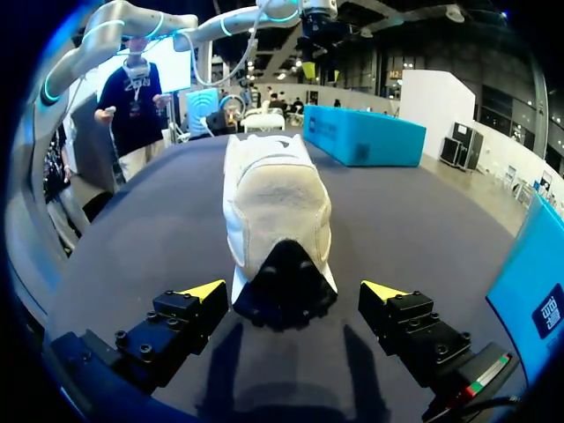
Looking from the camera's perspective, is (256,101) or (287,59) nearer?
(256,101)

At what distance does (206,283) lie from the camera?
0.538 ft

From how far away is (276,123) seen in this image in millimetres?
1874

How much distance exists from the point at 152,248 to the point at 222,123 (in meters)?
2.683

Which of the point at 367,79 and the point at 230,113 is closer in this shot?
the point at 230,113

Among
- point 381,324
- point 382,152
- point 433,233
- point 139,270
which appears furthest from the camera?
point 382,152

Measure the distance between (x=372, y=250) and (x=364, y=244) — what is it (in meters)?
0.013

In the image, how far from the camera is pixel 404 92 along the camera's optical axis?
13.522 ft

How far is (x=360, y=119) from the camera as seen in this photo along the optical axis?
0.373 metres

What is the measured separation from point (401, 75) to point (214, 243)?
704.1 cm

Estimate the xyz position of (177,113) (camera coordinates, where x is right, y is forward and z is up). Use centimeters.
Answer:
(-279.3, 329.0, 247.6)

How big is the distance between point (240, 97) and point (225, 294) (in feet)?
11.331

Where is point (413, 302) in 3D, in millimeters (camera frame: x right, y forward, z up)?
(52, 62, -38)

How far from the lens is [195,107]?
238.1cm

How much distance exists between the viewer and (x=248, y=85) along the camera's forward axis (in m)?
2.746

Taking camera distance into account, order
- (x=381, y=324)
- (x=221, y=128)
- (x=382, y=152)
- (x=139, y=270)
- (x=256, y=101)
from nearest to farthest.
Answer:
(x=381, y=324), (x=139, y=270), (x=382, y=152), (x=221, y=128), (x=256, y=101)

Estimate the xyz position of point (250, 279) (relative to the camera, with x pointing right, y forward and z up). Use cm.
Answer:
(-2.9, 11.6, -4.2)

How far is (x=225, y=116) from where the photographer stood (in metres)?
2.328

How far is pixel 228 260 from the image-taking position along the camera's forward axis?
0.628 feet

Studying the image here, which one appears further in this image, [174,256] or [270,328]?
[174,256]

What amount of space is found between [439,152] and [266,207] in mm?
5914

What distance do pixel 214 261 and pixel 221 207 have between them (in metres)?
0.113

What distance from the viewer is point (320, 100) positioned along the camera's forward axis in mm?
5683
